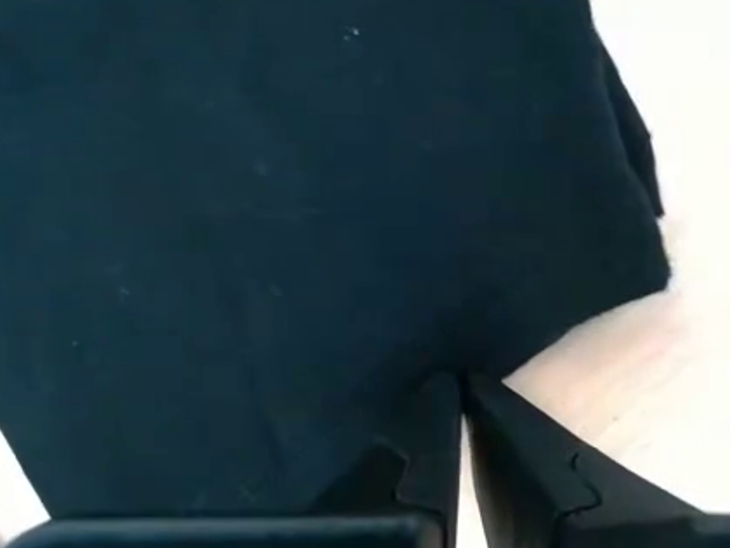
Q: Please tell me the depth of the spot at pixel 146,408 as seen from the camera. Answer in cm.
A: 12.1 centimetres.
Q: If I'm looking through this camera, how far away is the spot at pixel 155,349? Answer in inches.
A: 4.8 inches.
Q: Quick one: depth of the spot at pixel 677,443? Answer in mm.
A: 98 millimetres.
